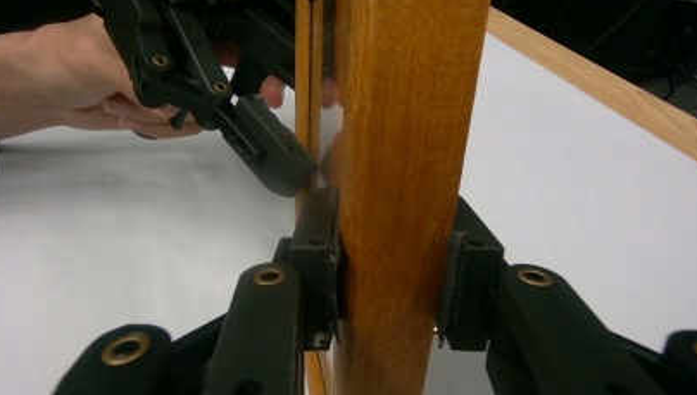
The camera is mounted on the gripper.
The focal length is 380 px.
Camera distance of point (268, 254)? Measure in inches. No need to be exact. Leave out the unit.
9
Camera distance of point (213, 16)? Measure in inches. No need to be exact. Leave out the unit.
7
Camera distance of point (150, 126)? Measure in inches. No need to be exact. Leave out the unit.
9
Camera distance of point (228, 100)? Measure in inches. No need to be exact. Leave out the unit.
6
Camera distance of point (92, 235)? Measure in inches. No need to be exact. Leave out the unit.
10
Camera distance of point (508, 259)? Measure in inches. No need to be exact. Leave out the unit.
9
